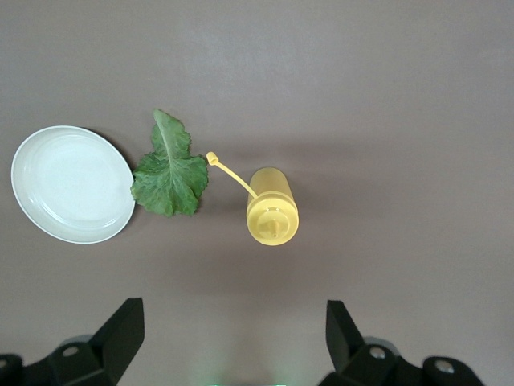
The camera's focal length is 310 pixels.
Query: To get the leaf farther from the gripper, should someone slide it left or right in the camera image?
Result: Left.
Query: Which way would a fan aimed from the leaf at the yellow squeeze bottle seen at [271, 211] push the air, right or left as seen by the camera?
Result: Right.
